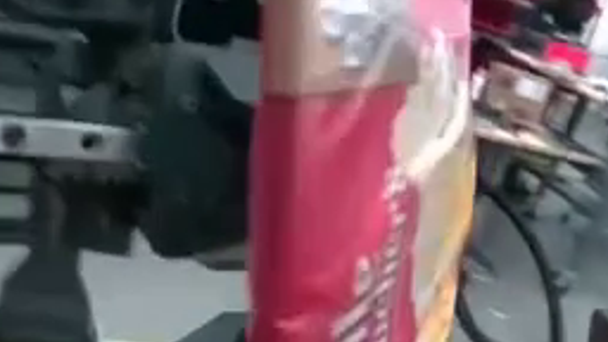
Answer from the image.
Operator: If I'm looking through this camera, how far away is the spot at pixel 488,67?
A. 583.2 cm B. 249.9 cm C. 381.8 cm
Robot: C.
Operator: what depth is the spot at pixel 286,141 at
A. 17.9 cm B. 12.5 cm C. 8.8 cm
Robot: C.
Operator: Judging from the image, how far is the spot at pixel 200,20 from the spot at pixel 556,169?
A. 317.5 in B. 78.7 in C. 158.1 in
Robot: C.
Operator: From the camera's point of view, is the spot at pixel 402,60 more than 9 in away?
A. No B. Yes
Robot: A.
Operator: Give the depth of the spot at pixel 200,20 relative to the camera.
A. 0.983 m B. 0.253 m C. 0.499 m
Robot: B.
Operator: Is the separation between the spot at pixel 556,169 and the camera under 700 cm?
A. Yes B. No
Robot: A.
